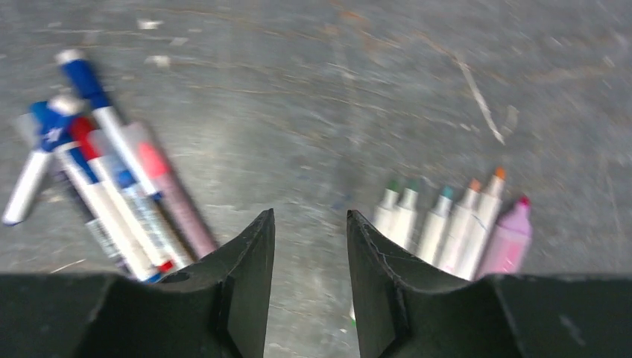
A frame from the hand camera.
Q1. How far must I translate sideways so my jaws align with the pink marker at pixel (510,242)? Give it in inches.
A1. right: 5.4 inches

Q2. How far does the hand need to go straight ahead to be even with the pink marker at pixel (510,242)? Give it in inches.
A2. 1.0 inches

